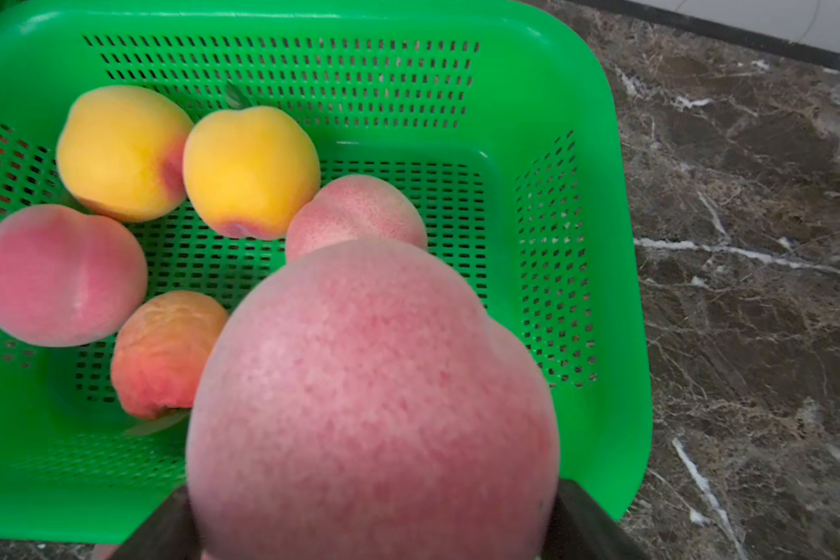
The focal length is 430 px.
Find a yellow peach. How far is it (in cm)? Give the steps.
Pixel: (251, 155)
Edge pixels: (184, 173), (319, 173)
Apparent size = 319 − 184 = 135 px
Actual size ≈ 7.9 cm
Distance from the camera = focal length × actual size / apparent size = 430 × 7.9 / 135 = 25.2 cm
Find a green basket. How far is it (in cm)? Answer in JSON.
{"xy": [453, 96], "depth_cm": 29.5}
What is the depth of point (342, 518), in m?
0.068
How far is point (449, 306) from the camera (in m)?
0.082
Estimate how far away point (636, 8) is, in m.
0.381
